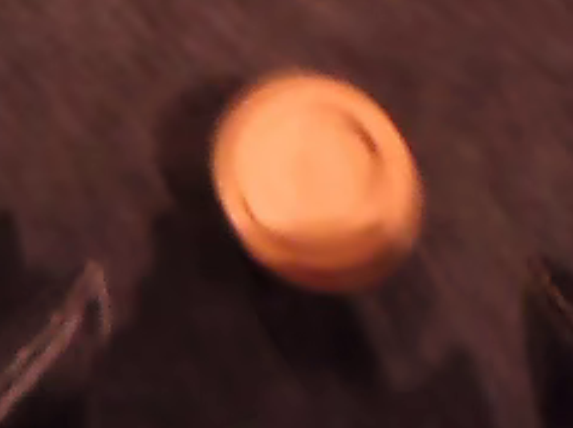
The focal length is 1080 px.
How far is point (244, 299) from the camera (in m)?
0.184
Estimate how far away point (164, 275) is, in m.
0.184
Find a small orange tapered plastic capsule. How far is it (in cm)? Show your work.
Pixel: (316, 174)
Edges: (239, 238), (396, 127)
Apparent span = √((396 - 239)² + (238 - 127)²) = 192 px
True span ≈ 3.0 cm
Distance = focal length · true span / apparent span = 1080 · 3.0 / 192 = 16.9 cm
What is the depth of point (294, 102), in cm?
17.2
